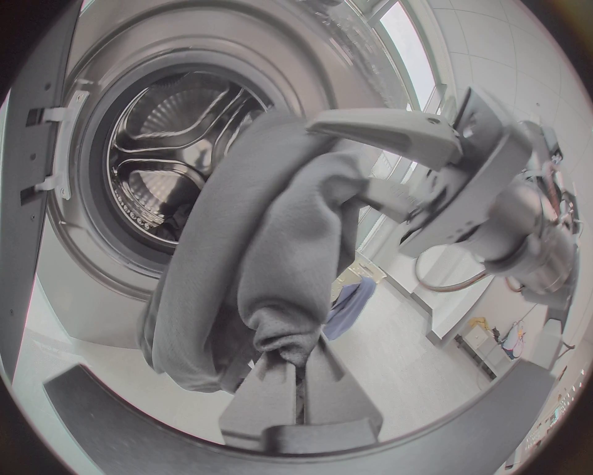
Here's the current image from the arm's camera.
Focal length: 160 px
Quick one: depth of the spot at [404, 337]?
1003mm

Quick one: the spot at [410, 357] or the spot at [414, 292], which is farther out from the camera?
the spot at [414, 292]

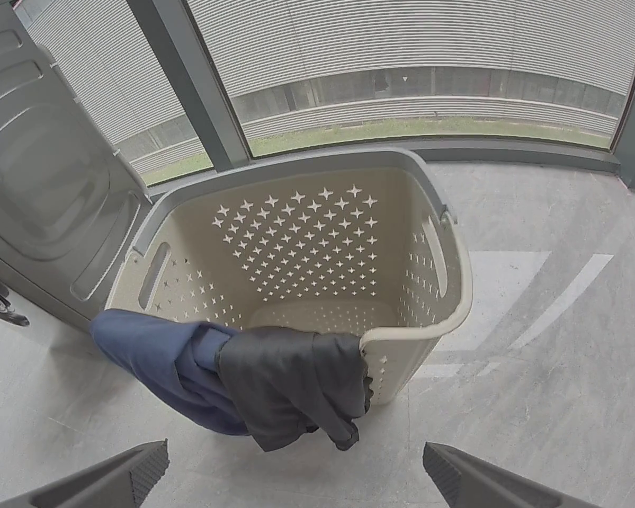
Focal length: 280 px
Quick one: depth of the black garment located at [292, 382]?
219mm

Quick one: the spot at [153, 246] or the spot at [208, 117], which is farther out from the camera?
the spot at [208, 117]

